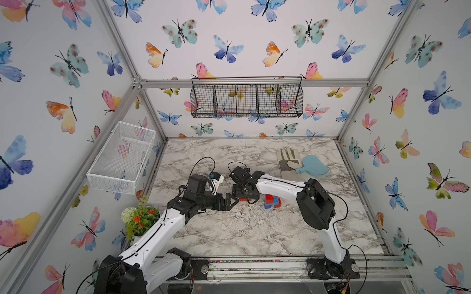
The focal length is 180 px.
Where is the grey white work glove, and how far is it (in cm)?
(292, 156), 112.3 cm
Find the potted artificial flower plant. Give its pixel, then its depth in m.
(138, 220), 0.691 m
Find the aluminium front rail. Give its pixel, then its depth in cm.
(270, 268), 76.4 cm
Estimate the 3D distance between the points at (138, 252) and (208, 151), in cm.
77.3
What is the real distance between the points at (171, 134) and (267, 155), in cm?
65.6
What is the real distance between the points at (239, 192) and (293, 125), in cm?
61.1
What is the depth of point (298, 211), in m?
0.92
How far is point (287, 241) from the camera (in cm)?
83.0
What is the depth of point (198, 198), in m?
0.67
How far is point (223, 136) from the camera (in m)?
1.27
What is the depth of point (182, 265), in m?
0.64
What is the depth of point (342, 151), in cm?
122.0
